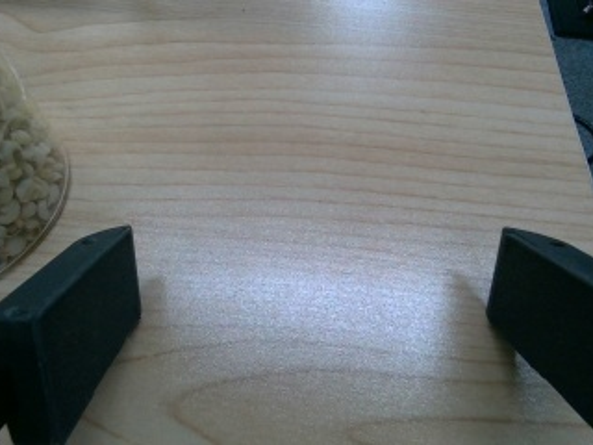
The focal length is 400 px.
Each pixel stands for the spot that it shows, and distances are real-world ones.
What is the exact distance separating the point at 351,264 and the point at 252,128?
5.3cm

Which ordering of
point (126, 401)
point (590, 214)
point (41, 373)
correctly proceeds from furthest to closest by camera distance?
point (590, 214) > point (126, 401) > point (41, 373)

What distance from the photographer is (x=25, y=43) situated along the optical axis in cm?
14.2

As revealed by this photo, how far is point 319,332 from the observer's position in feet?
0.32

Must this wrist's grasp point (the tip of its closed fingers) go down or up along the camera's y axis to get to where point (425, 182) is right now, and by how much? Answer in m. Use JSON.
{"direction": "up", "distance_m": 0.020}

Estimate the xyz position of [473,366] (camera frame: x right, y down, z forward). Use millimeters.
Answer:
(41, 34, 96)

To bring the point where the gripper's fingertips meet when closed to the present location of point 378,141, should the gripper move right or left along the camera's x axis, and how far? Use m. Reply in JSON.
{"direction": "right", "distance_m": 0.022}

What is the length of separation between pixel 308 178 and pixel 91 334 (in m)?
0.07

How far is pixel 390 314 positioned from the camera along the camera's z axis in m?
0.10

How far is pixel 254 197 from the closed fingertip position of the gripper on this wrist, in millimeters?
22

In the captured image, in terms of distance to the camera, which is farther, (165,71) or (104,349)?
(165,71)

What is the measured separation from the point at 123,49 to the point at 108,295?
0.348 ft

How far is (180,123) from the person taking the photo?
0.415 feet

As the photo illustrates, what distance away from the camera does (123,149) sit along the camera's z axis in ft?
0.40

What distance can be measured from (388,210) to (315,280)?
0.03m

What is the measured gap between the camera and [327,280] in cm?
10.4

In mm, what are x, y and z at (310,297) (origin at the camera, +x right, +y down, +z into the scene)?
(3, 19, 102)

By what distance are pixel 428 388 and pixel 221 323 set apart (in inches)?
1.98

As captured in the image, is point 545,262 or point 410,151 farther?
point 410,151

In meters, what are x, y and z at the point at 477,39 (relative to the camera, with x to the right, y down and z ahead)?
(0.066, -0.067, 0.150)

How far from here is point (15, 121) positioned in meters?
0.09

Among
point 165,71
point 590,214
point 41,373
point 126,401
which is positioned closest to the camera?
point 41,373

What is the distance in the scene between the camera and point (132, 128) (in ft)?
0.41

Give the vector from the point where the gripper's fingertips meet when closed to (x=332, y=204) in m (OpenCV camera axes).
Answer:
(0.007, -0.013, 0.002)

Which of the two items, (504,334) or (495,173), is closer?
(504,334)

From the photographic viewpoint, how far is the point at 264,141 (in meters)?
0.12

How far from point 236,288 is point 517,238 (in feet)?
0.21
